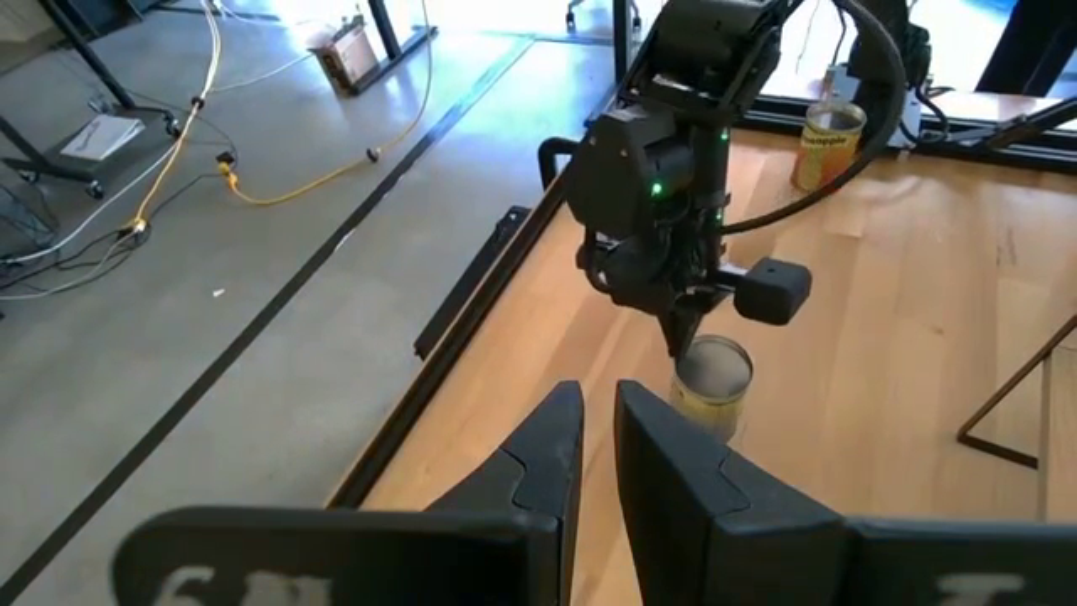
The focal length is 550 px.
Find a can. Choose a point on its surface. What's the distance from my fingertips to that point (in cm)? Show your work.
Where the fingertips would meet: at (593, 403), depth ≈ 11.0 cm
Can: at (712, 371), depth ≈ 46.8 cm
Forward = object depth - fingertip depth = 46.8 - 11.0 = 35.8 cm
Right of the fingertips ≈ 13.5 cm
Down from the fingertips ≈ 3.5 cm
Straight-line distance = sqrt(forward^2 + right^2 + down^2) = sqrt(35.8^2 + 13.5^2 + 3.5^2) = 38.4 cm
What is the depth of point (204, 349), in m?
1.836
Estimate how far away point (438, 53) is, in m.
3.051
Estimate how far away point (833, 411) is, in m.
0.530
